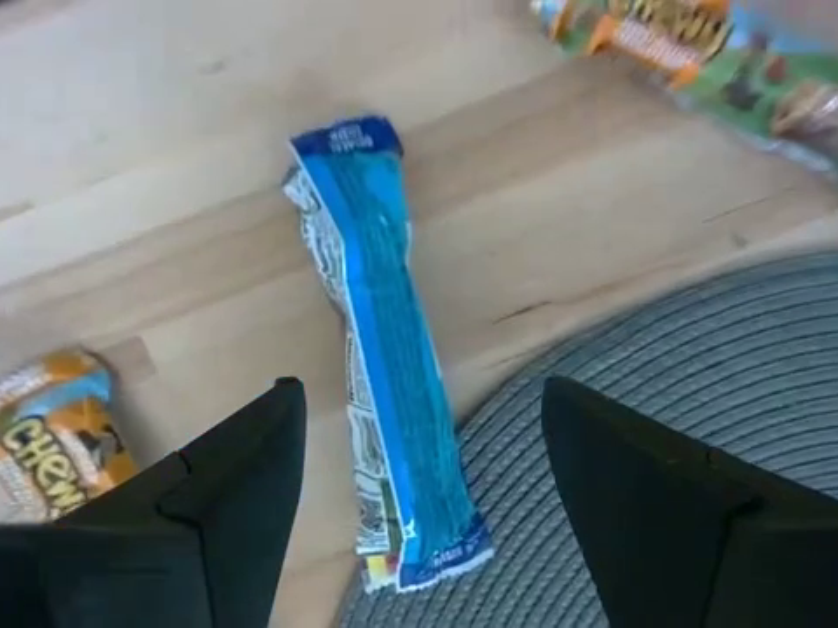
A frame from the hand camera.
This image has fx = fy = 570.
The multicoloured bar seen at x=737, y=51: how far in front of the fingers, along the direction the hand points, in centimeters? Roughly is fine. 6 centimeters.
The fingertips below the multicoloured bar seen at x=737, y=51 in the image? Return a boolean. True.
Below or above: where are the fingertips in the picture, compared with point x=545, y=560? In the picture, the fingertips are above point x=545, y=560.
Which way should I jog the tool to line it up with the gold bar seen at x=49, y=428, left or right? Left.
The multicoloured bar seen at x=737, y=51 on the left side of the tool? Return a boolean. False
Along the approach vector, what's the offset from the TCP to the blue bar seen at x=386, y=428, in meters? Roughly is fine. 0.03 meters.
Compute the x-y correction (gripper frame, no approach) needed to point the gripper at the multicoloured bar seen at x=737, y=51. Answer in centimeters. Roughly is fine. It's 8 centimeters right and 7 centimeters up.
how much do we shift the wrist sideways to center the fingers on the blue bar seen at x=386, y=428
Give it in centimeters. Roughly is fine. Left by 1 centimeter.
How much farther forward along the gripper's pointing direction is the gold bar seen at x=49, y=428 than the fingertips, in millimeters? 33 millimeters.
